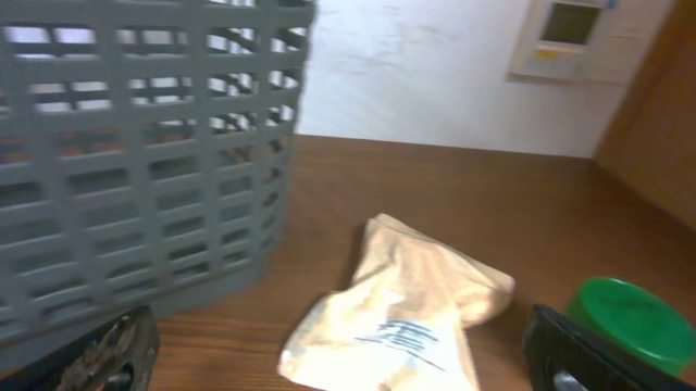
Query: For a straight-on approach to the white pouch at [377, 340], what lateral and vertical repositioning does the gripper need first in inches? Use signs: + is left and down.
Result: [-0.9, 5.1]
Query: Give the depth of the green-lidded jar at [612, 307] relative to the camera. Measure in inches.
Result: 9.2
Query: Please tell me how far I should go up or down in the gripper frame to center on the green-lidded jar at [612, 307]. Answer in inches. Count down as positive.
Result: 3.7
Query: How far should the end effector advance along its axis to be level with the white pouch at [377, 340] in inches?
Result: 4.5
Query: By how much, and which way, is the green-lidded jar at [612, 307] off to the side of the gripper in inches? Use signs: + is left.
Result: -7.0
